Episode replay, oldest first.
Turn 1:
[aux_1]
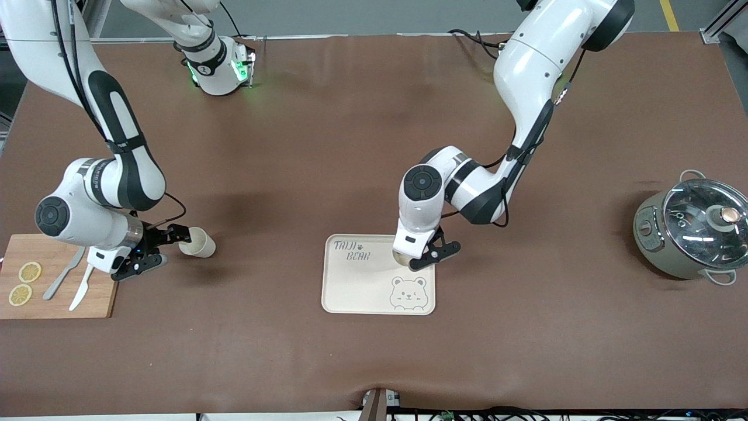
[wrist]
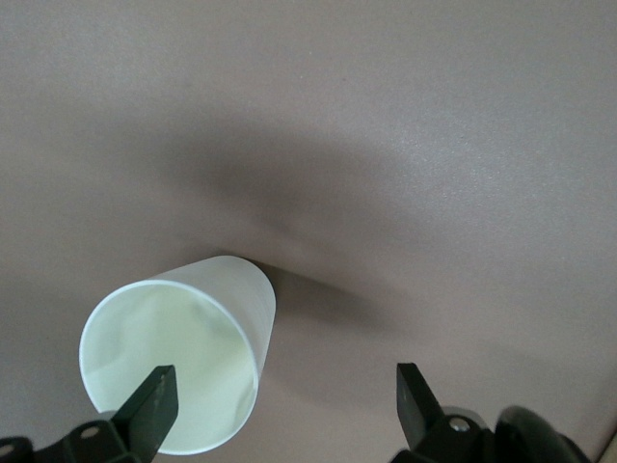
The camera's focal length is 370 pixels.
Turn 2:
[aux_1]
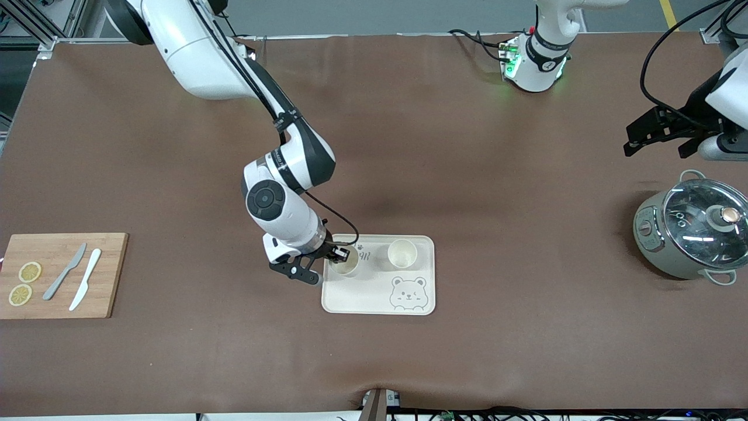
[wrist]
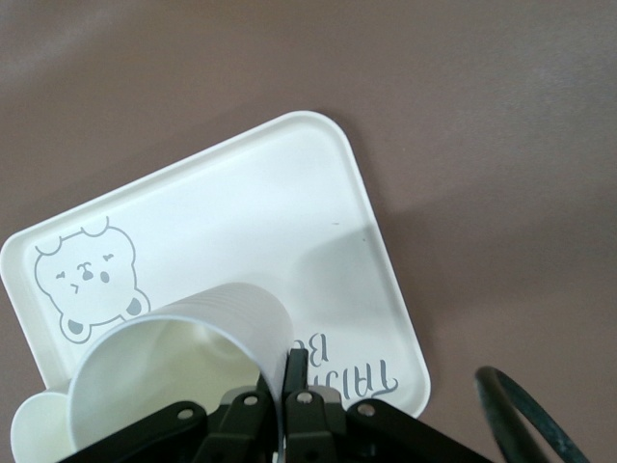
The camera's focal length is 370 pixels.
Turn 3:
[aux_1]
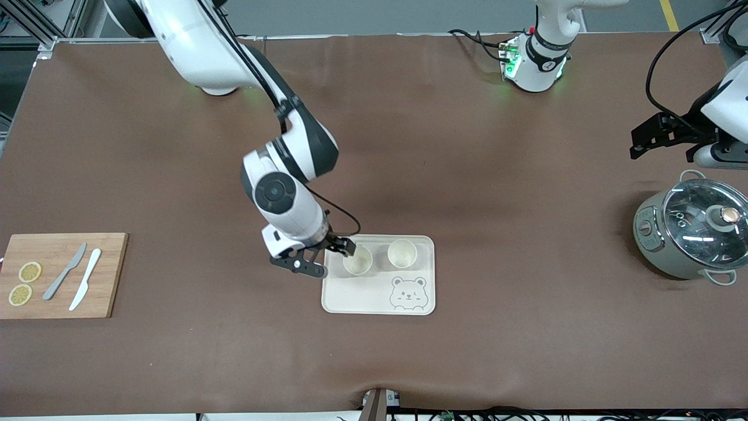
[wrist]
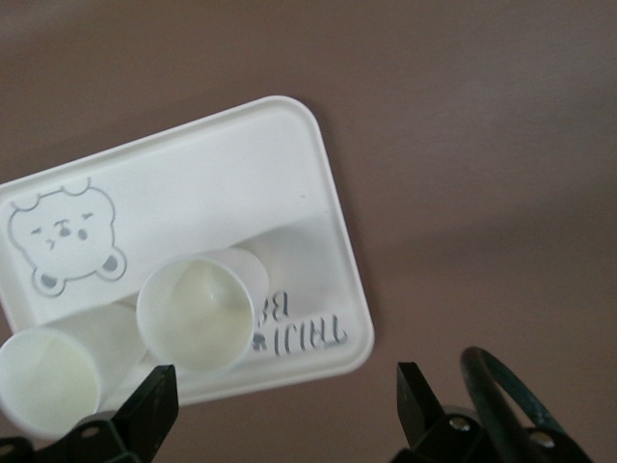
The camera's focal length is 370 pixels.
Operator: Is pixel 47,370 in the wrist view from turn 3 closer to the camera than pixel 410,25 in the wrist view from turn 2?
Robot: no
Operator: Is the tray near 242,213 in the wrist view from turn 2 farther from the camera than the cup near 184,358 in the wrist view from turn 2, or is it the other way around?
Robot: the tray
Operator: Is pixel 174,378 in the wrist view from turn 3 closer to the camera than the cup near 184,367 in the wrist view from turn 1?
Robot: yes
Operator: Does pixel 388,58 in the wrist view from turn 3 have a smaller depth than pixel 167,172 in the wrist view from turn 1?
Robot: no
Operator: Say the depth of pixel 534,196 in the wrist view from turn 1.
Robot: 19.2 centimeters
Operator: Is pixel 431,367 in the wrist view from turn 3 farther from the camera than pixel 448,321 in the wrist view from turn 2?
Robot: yes
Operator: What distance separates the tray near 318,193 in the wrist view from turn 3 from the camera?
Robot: 28.9 centimeters
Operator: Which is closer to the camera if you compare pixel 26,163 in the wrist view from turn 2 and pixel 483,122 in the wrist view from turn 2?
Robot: pixel 483,122 in the wrist view from turn 2
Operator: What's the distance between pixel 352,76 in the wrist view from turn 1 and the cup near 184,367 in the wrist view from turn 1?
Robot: 17.4 centimeters
